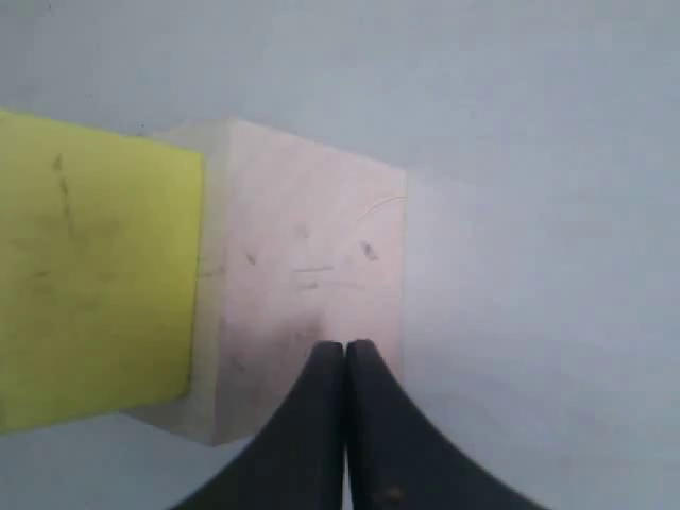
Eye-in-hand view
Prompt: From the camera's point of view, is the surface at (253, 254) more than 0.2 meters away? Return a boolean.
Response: false

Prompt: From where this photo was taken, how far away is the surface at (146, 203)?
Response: ~11.9 centimeters

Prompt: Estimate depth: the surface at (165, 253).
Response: ~12.3 centimeters

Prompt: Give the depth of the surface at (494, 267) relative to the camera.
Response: ~16.2 centimeters

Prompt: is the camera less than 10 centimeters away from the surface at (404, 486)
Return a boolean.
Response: true

